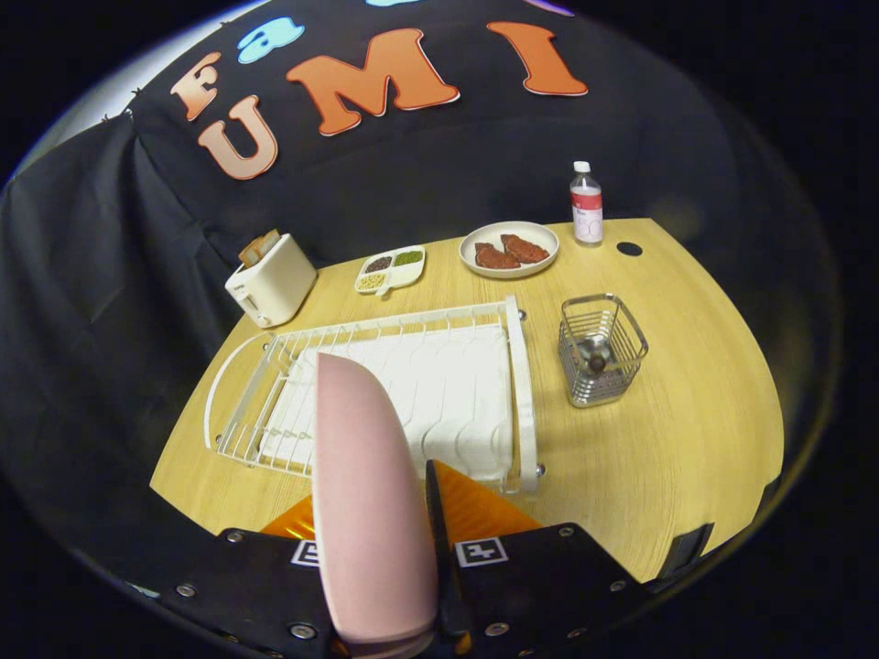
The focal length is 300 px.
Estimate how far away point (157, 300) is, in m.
0.768
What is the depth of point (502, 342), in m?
0.383
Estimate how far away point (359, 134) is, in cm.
53.0
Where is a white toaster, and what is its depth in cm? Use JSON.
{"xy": [268, 286], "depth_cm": 57.1}
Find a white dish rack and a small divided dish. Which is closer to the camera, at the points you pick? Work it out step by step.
White dish rack: pixel (444, 355), depth ≈ 40.7 cm
Small divided dish: pixel (391, 268), depth ≈ 63.7 cm
Comparison: 40.7 < 63.7
Closer: white dish rack
